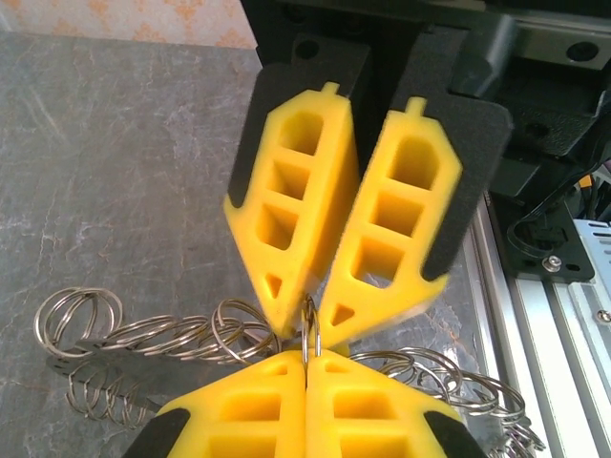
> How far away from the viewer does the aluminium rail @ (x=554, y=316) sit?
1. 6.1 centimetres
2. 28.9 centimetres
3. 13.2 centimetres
2
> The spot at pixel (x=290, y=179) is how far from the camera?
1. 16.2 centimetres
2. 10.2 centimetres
2
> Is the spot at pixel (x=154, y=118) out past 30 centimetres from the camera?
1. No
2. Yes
2
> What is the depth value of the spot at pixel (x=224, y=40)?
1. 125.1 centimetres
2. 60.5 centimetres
2
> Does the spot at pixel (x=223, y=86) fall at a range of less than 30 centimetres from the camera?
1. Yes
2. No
2
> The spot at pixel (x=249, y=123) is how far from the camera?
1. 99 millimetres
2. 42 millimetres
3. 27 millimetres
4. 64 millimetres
1
